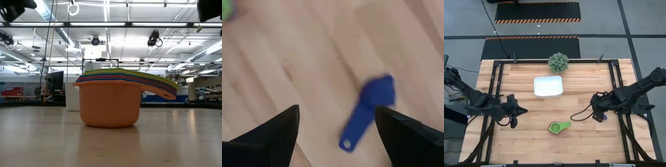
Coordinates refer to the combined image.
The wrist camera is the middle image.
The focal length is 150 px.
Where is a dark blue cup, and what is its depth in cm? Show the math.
Pixel: (372, 104)
Endpoints: (339, 138), (393, 78)
Size in the image = √((393 - 339)² + (138 - 78)²) = 81 px
Physical size ≈ 12.7 cm
Distance = focal length × physical size / size in the image = 150 × 12.7 / 81 = 23.5 cm
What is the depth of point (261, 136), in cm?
6.1
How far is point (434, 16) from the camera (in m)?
0.225
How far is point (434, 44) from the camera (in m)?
0.228
